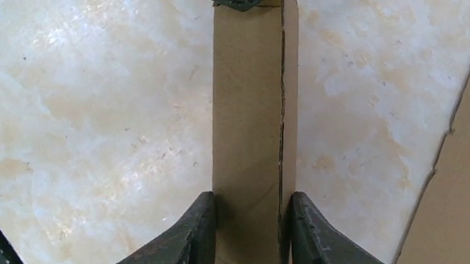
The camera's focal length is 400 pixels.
> If the gripper moves 3 inches in the direction it points, is it still short of the brown carton at 256,56, or not? Format: JSON
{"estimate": false}
